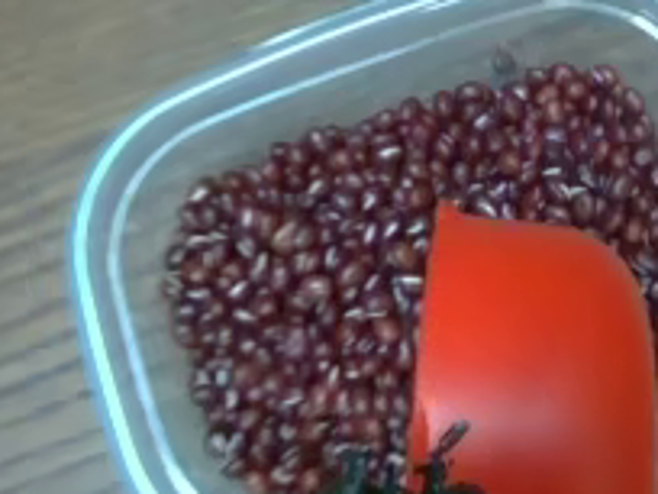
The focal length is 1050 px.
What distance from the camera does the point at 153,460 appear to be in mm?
234

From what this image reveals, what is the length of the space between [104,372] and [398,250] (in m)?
0.07

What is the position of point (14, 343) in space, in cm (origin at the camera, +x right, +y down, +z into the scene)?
(-9.0, 2.7, 31.5)

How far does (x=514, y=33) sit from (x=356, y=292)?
73 millimetres

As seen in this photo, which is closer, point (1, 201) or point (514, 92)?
point (514, 92)

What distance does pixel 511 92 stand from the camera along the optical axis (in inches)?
10.56

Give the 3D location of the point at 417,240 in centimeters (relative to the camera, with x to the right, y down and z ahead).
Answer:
(2.2, -0.2, 25.3)

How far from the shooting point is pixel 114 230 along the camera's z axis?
0.805 ft

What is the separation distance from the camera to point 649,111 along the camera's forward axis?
260mm

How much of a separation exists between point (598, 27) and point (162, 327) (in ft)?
0.42

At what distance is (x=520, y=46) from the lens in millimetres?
256

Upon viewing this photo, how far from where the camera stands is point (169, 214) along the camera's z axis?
0.871 ft

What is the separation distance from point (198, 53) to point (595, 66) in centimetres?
12.5

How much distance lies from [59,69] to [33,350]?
3.36 inches

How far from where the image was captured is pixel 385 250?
0.25 m

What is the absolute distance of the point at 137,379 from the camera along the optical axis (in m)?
0.24

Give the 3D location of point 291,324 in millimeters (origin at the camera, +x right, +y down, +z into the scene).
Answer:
(-8, 18, 255)

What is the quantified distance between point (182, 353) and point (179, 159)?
0.155 feet

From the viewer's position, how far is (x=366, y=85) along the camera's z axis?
25.8 cm
